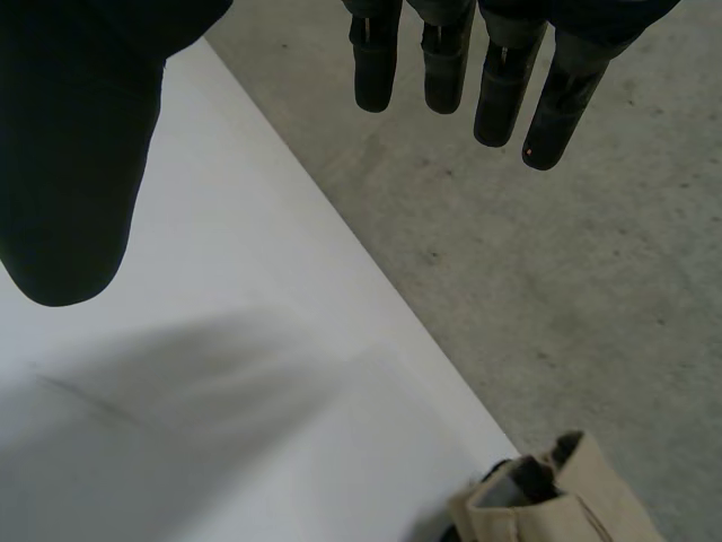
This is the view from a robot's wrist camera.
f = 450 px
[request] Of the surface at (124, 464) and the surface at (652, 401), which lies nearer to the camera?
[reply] It's the surface at (124, 464).
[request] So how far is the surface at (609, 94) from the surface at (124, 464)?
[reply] roughly 0.637 metres
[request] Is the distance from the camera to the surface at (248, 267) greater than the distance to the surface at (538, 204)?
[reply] Nope
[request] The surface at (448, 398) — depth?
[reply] Roughly 0.530 metres.
